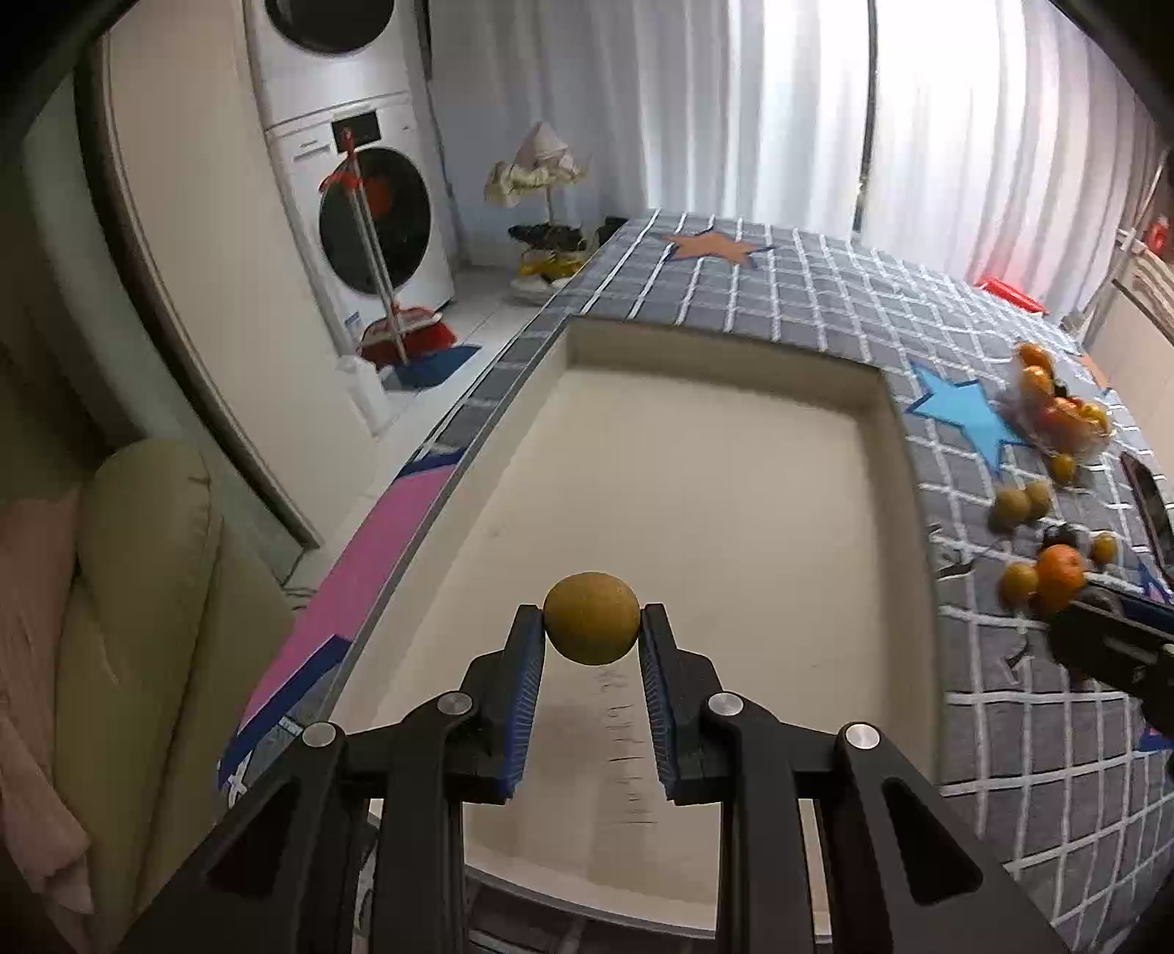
- Ignore everything else; how wide is the round yellow-brown fruit, in inches?
- about 1.0 inches
- In this picture, how far from the camera is the shallow cream tray, in inches?
- about 8.2 inches
- Depth reading at the round yellow-brown fruit, in inches?
- about 4.3 inches
